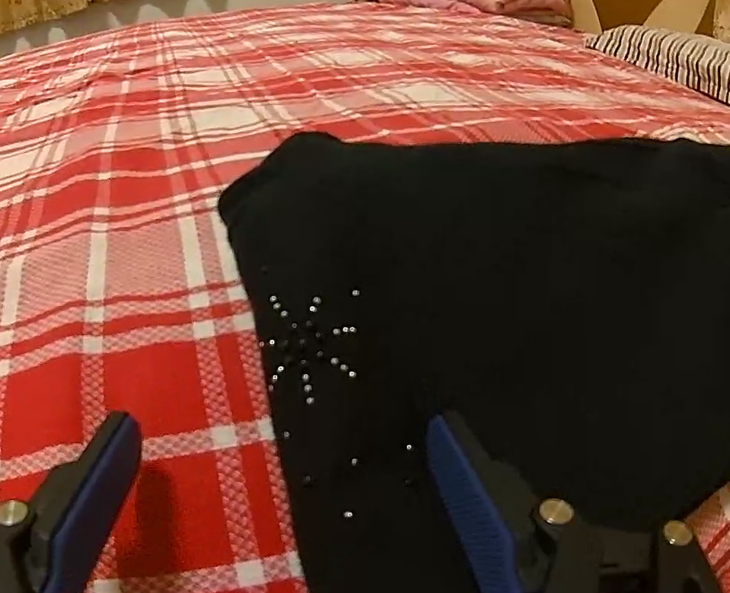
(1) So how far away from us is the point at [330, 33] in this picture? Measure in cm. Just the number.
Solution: 63.2
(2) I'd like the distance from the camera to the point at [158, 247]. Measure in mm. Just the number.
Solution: 179
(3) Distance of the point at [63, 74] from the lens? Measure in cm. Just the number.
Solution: 50.2
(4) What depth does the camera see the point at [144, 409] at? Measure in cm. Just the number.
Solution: 12.8
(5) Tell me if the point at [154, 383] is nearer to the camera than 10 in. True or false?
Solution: true
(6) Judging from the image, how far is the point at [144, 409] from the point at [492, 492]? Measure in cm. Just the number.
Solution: 10.2
